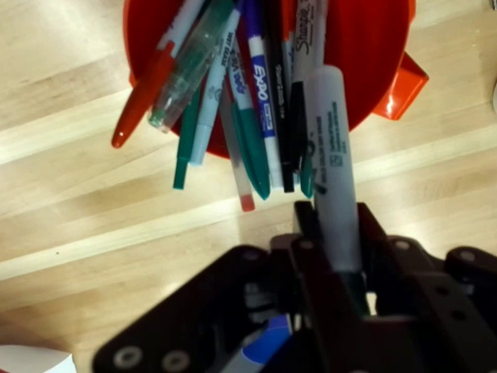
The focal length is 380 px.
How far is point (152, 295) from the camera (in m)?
0.457
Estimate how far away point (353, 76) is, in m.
0.230
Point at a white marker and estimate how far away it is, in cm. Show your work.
Location: (324, 83)
Edge pixels: (321, 66), (342, 271)
Size in pixels = √((342 − 321)² + (271 − 66)²) = 206 px
True size ≈ 8.8 cm
Distance = focal length × true size ÷ size in pixels = 380 × 8.8 ÷ 206 = 16.2 cm
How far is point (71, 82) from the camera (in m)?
0.269
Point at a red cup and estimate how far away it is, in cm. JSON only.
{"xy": [384, 76], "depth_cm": 20.7}
